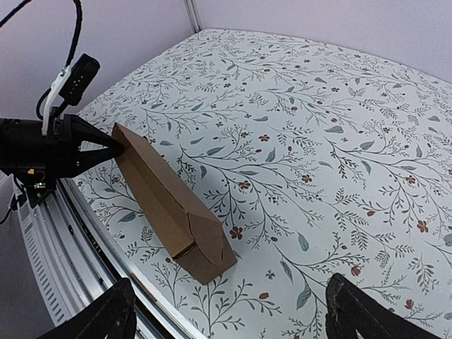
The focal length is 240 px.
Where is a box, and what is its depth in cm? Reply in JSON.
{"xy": [169, 200], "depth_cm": 21.6}
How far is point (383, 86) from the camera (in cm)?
42.3
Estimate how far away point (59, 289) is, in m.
0.277
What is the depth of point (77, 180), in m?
0.427
